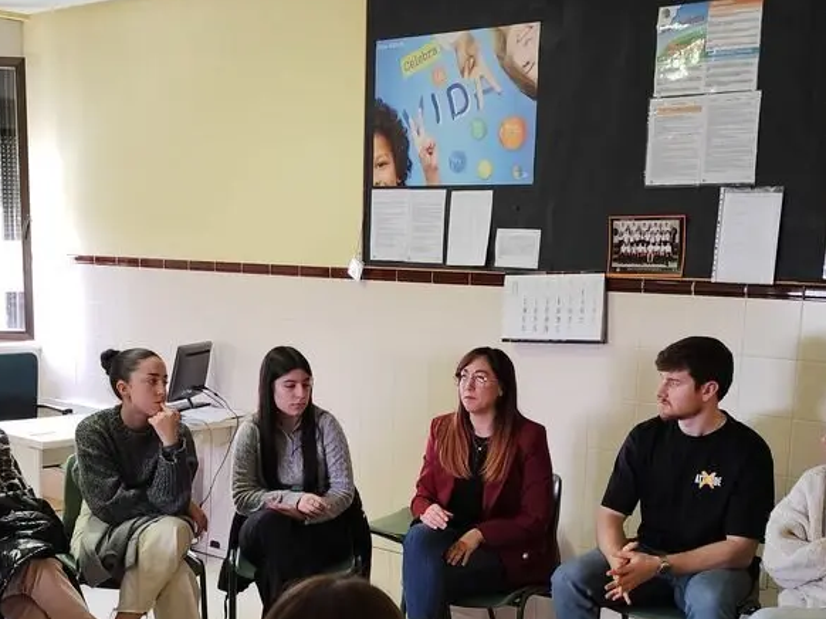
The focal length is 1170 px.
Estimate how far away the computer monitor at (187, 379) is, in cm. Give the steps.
Edge pixels: (194, 342), (183, 409)
True size ≈ 28.0 cm
Size in the image = √((194 - 183)² + (409 - 342)²) = 68 px
Distance from the camera = focal length × true size / size in the image = 1170 × 28.0 / 68 = 481.8 cm
